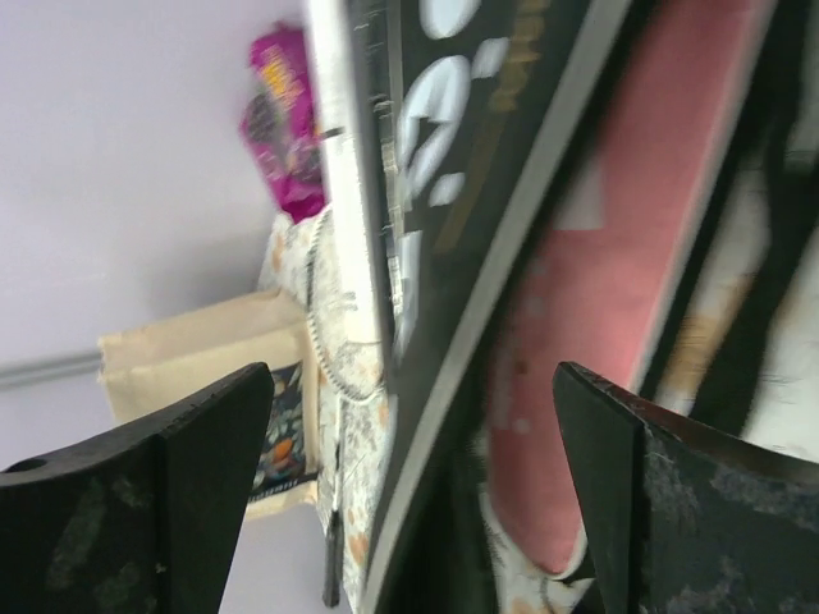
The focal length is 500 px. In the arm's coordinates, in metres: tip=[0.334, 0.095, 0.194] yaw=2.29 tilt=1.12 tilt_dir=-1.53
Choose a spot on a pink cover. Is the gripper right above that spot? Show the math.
Pink cover: pixel (590, 299)
Where the gripper would land: (730, 297)
Offset right in the picture ≈ -0.048 m
Offset up in the picture ≈ -0.005 m
Picture right, in the arm's axes = (cos(yaw), sin(yaw)) = (cos(2.29), sin(2.29)) = (-0.659, 0.752)
Picture up, in the arm's axes = (-sin(yaw), cos(yaw)) = (-0.752, -0.659)
Move = offset right * picture right + offset up * picture up = -0.048 * (-0.659, 0.752) + (-0.005) * (-0.752, -0.659) = (0.035, -0.033) m
Goal = tip + move = (0.334, 0.095) + (0.035, -0.033) = (0.369, 0.062) m
Length of the move = sqrt(0.035^2 + (-0.033)^2) = 0.048 m
Lined up (within 0.02 m)? 0.048 >= 0.02, so no
